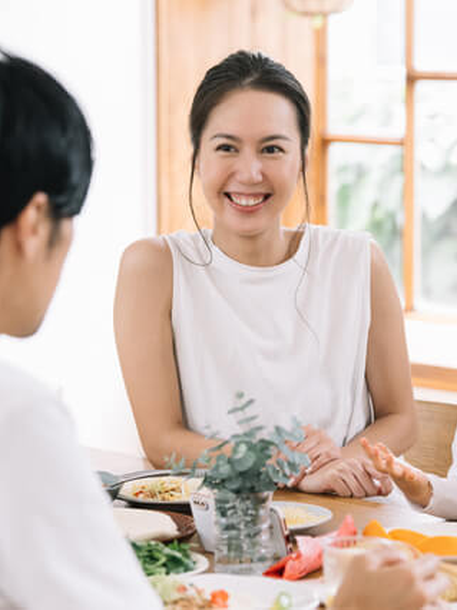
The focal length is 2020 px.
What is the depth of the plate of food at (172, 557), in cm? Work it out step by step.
Endpoints: (139, 563), (205, 560)
True size ~ 6.1 cm
Apparent size = sqrt((205 - 139)**2 + (563 - 560)**2) = 66 px
Depth = focal length * true size / apparent size = 2020 * 6.1 / 66 = 186.7 cm
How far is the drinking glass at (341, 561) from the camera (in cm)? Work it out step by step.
Endpoints: (325, 589), (386, 539)
True size ~ 6.9 cm
Apparent size = sqrt((386 - 325)**2 + (589 - 539)**2) = 79 px
Depth = focal length * true size / apparent size = 2020 * 6.9 / 79 = 176.4 cm
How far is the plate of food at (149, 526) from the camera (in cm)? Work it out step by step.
Endpoints: (116, 521), (195, 530)
True size ~ 7.8 cm
Apparent size = sqrt((195 - 116)**2 + (530 - 521)**2) = 80 px
Depth = focal length * true size / apparent size = 2020 * 7.8 / 80 = 196.9 cm
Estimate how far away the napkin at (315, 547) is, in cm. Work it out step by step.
Endpoints: (283, 579), (348, 516)
True size ~ 8.4 cm
Apparent size = sqrt((348 - 283)**2 + (579 - 516)**2) = 91 px
Depth = focal length * true size / apparent size = 2020 * 8.4 / 91 = 186.5 cm
